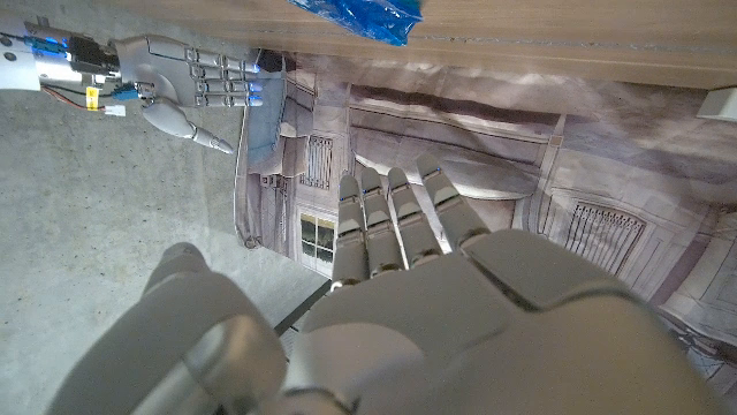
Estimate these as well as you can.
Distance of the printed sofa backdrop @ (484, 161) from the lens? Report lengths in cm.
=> 70
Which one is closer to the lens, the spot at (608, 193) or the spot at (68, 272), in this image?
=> spot at (608, 193)
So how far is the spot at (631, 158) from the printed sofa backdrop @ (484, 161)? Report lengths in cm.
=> 30
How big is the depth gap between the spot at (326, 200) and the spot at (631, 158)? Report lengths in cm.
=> 47
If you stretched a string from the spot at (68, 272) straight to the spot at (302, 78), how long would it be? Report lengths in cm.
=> 93
